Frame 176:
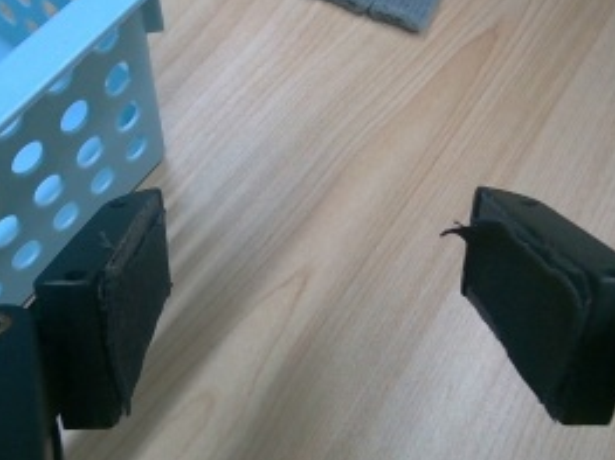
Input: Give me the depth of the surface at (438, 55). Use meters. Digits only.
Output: 0.216
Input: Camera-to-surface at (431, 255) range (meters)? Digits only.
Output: 0.175
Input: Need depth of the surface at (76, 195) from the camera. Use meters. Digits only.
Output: 0.142
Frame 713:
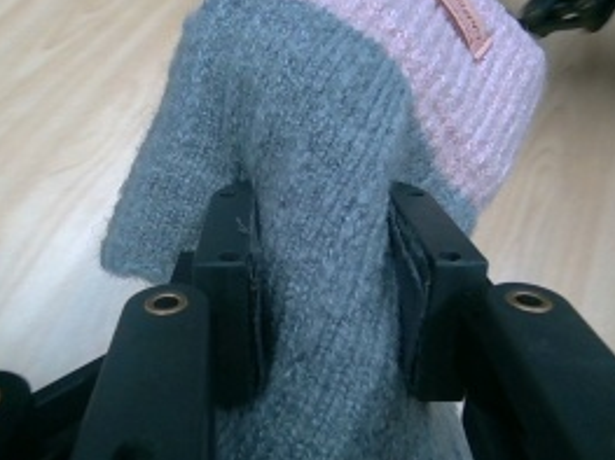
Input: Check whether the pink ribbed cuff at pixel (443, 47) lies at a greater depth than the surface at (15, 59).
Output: no
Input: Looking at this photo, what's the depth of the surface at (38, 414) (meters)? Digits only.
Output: 0.061
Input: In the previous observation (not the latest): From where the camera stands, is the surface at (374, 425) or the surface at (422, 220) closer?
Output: surface at (374, 425)
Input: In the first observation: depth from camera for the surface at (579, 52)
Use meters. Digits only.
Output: 0.224
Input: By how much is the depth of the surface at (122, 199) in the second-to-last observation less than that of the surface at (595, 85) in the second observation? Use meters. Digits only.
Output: 0.236
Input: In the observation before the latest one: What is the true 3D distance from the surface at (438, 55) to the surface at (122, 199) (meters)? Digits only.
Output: 0.163
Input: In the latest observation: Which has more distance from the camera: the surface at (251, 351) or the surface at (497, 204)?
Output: surface at (497, 204)
